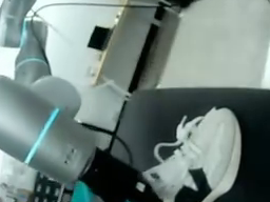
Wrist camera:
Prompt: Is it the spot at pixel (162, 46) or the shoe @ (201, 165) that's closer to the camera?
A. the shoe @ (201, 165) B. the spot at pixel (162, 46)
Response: A

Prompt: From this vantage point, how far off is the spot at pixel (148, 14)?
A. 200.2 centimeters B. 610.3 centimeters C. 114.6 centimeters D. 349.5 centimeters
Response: D

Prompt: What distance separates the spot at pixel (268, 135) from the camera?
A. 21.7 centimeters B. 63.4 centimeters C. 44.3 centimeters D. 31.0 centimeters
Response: D

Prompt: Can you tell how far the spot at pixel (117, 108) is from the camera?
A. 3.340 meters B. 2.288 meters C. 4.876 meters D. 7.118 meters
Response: A

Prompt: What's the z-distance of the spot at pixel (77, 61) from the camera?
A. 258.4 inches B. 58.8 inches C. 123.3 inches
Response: C

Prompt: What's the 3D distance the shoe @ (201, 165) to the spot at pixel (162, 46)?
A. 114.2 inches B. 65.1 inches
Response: A

